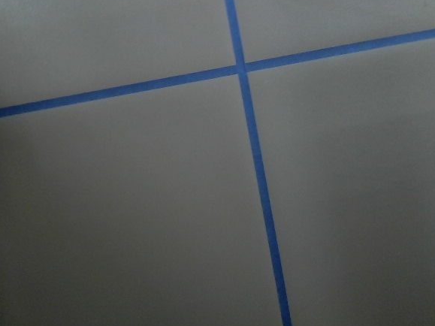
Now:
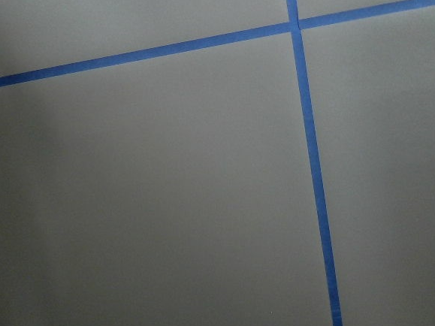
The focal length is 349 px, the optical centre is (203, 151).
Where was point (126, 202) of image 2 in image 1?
[83, 239]
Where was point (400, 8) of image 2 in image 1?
[335, 53]
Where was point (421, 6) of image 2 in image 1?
[353, 51]
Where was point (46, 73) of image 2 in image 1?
[1, 114]
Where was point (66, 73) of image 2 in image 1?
[22, 113]
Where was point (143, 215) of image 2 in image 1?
[101, 251]
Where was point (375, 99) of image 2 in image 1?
[316, 135]
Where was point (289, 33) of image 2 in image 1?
[236, 75]
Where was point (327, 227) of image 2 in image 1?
[277, 256]
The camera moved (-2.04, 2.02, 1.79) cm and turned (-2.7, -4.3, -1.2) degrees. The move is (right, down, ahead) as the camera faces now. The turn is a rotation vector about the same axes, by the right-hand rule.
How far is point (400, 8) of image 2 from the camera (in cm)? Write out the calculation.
In image 1: (335, 53)
Lens distortion: small
With the camera's turn undone = (335, 53) rotated by (2.7, 4.3, 1.2) degrees = (370, 35)
Shift in x = 370 − 400 = -30 px
Pixels from centre = 370 − 203 = 167 px
Depth = (focal length × move right − pixels from centre × move ahead) / shift = (349 × (-2.04) − 167 × 1.79) / (-30) = (-711.96 − 298.93) / (-30) = -1010.89 / (-30) = 33.7 cm
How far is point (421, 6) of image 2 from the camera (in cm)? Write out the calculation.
In image 1: (353, 51)
Lens distortion: small
With the camera's turn undone = (353, 51) rotated by (2.7, 4.3, 1.2) degrees = (390, 33)
Shift in x = 390 − 421 = -31 px
Pixels from centre = 390 − 203 = 187 px
Depth = (focal length × move right − pixels from centre × move ahead) / shift = (349 × (-2.04) − 187 × 1.79) / (-31) = (-711.96 − 334.73) / (-31) = -1046.69 / (-31) = 33.8 cm
